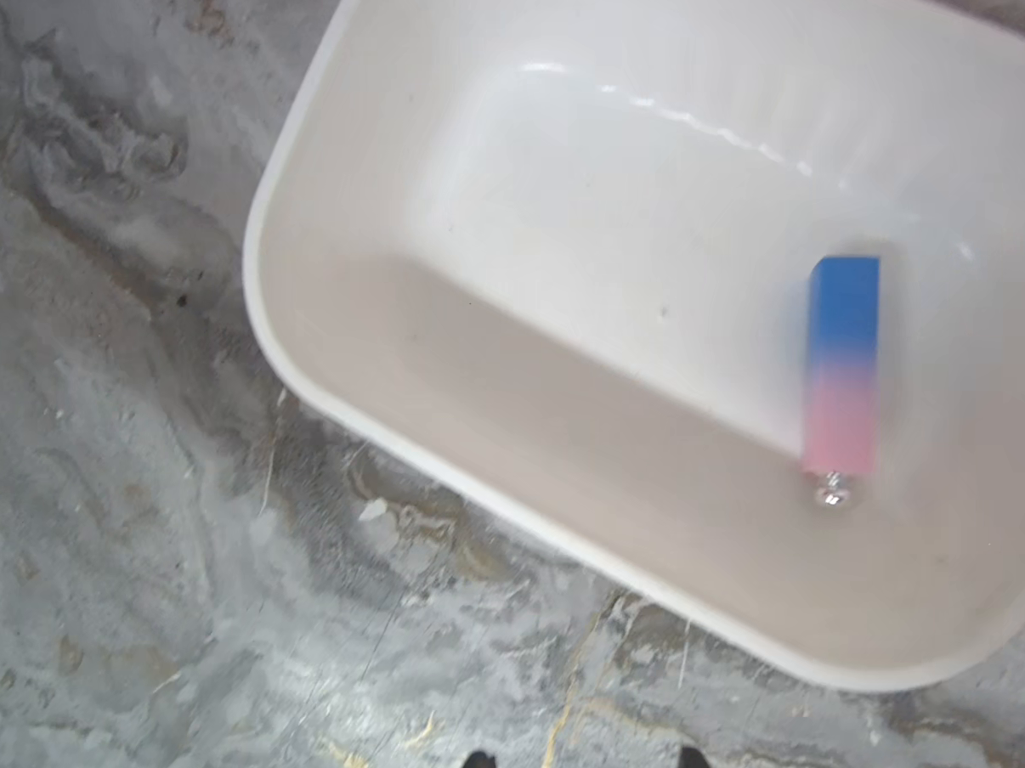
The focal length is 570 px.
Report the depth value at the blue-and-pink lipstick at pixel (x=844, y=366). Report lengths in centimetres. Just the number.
19.3
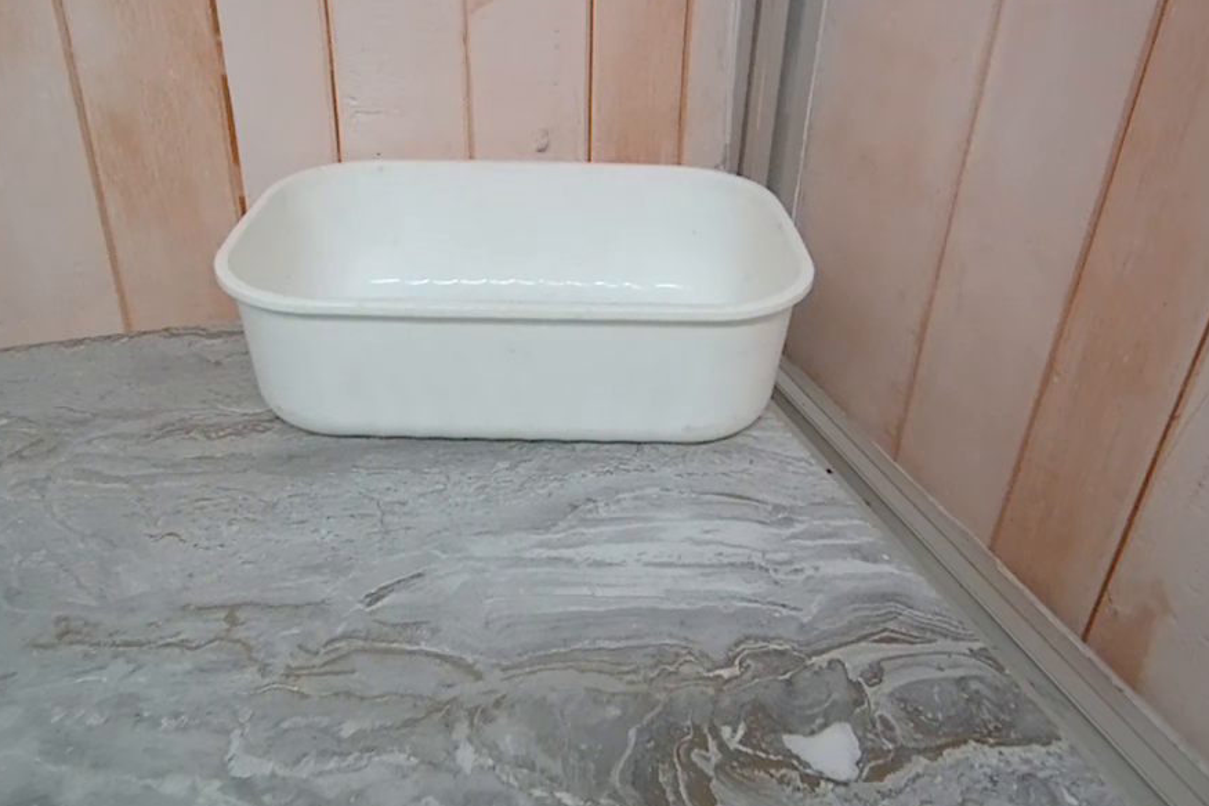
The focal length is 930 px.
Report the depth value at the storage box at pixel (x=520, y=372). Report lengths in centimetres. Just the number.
37.4
